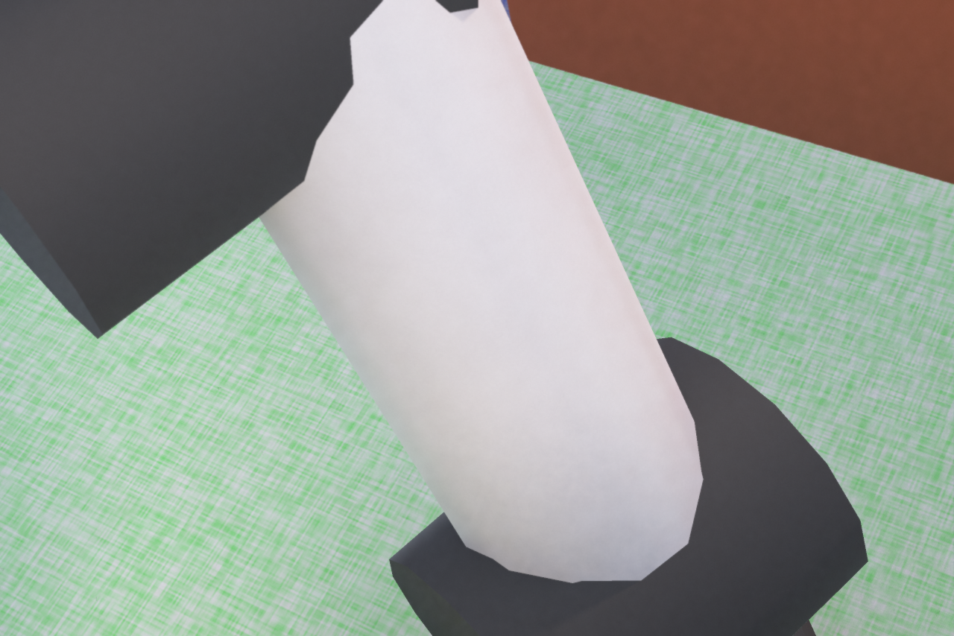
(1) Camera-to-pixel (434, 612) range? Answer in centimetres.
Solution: About 40.0 centimetres
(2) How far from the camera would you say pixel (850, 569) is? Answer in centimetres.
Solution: About 39.8 centimetres
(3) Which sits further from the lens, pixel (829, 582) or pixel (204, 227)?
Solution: Pixel (829, 582)
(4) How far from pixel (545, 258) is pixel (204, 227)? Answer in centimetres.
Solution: About 7.7 centimetres
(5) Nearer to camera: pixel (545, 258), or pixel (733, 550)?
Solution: Pixel (545, 258)
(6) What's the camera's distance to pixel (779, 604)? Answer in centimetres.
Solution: About 38.1 centimetres
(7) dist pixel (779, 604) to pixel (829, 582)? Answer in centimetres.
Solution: About 2.0 centimetres
